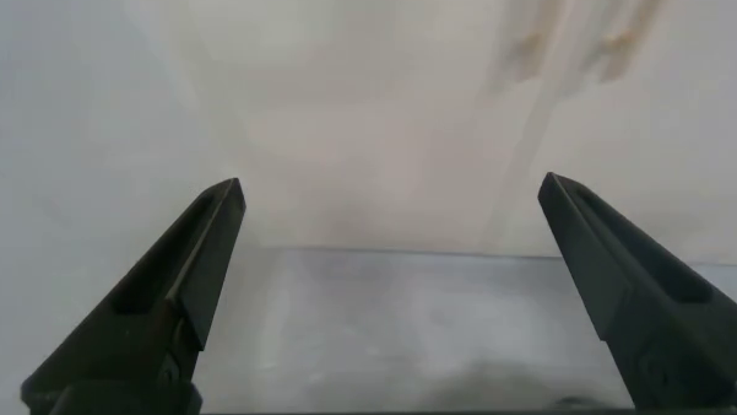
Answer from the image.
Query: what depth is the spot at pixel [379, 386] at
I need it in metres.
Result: Estimated at 0.73 m.
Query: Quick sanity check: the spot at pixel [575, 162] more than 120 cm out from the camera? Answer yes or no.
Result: no
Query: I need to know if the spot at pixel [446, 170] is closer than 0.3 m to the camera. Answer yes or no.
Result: no
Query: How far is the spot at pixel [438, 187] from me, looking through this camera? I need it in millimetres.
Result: Close to 552 mm.
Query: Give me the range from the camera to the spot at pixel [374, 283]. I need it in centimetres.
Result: 83 cm or so.
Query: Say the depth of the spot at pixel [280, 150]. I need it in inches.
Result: 20 in from the camera.
